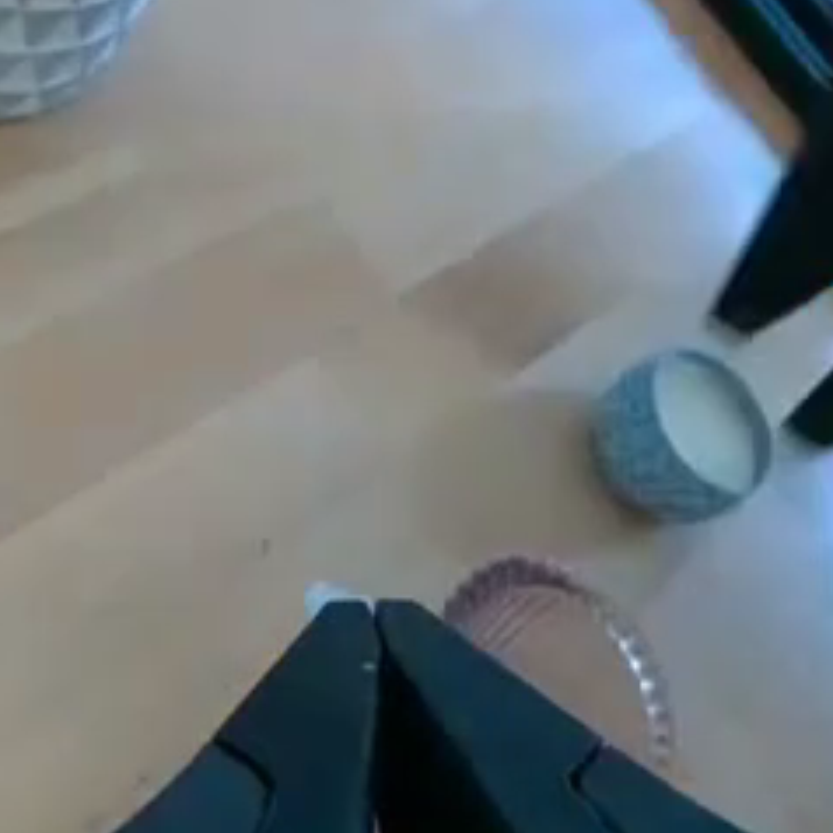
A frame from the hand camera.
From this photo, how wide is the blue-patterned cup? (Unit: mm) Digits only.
58
